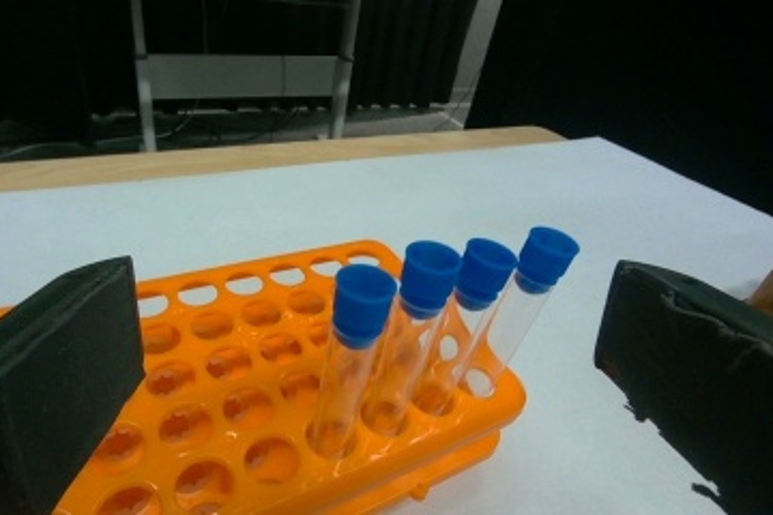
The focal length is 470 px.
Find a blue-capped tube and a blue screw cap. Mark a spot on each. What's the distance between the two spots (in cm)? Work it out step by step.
Blue-capped tube: at (366, 286), depth ≈ 12.2 cm
Blue screw cap: at (490, 260), depth ≈ 14.3 cm
Offset across the image ≈ 4.1 cm
Depth offset = 14.3 − 12.2 = 2.1 cm
Total distance = √(offset across the image² + depth offset²) = √(4.1² + 2.1²) = 4.6 cm
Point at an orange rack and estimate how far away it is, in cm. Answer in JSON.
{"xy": [202, 451], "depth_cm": 15.3}
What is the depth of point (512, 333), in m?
0.172
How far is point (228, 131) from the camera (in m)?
2.077
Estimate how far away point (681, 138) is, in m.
0.981
